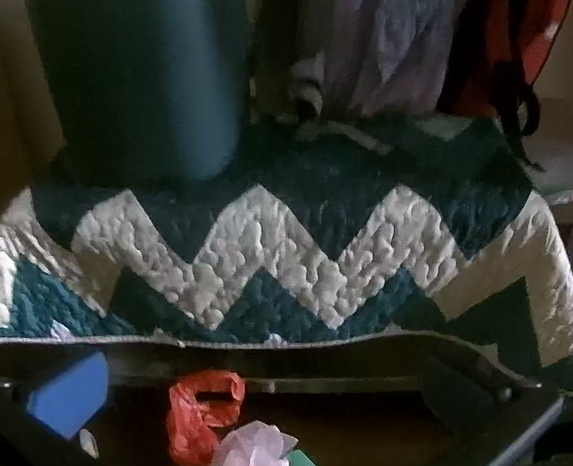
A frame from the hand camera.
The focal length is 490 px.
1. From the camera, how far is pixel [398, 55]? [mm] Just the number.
551
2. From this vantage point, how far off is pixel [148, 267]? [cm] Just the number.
50.8
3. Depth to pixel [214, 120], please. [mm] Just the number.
503
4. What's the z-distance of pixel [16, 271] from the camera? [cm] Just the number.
53.0
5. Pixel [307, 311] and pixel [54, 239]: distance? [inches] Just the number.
11.4
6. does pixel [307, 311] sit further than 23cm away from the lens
yes
